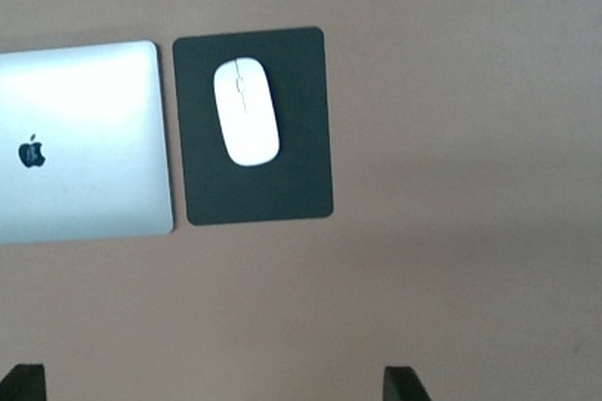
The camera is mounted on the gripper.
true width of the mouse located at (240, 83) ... 56 millimetres
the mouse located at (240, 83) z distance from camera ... 604 millimetres
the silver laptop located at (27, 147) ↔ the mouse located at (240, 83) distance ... 247 millimetres
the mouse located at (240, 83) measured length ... 113 millimetres
